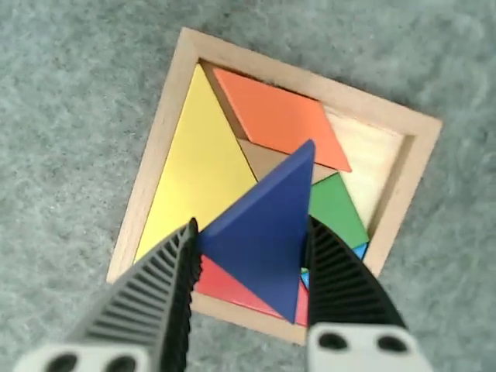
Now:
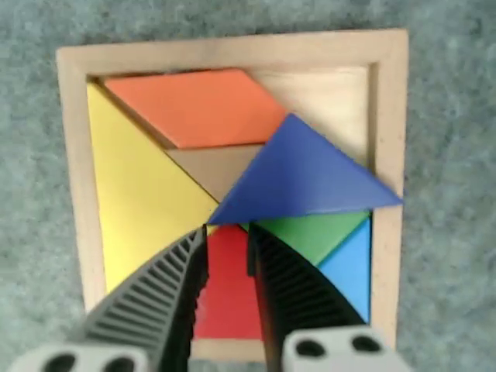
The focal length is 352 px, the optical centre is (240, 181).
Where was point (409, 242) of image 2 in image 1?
[384, 272]
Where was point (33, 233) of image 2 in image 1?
[89, 163]
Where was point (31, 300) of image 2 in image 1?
[64, 218]
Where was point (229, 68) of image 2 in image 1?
[309, 96]
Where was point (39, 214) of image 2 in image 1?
[102, 148]
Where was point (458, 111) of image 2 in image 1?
[451, 189]
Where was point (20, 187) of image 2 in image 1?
[94, 121]
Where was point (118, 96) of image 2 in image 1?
[219, 84]
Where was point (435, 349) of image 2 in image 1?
hidden
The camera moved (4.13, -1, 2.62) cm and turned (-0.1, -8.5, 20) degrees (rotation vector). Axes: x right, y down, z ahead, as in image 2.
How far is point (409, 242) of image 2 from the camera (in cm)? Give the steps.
In image 1: (384, 272)
Lens distortion: small
Without the rotation = (384, 272) rotated by (0.1, 8.5, -20) degrees = (474, 210)
Parallax in x = 474 - 409 = 65 px
Pixels from centre = 474 - 240 = 234 px
Depth = (focal length * move right - pixels from centre * move ahead) / parallax = (352 * 4.13 - 234 * 2.62) / 65 = (1453.76 - 613.08) / 65 = 840.68 / 65 = 12.9 cm
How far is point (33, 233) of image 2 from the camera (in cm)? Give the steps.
In image 1: (89, 163)
Lens distortion: small
Without the rotation = (89, 163) rotated by (0.1, 8.5, -20) degrees = (149, 205)
Parallax in x = 149 - 33 = 116 px
Pixels from centre = 149 - 240 = -91 px
Depth = (focal length * move right - pixels from centre * move ahead) / parallax = (352 * 4.13 - (-91) * 2.62) / 116 = (1453.76 - (-238.42)) / 116 = 1692.18 / 116 = 14.6 cm
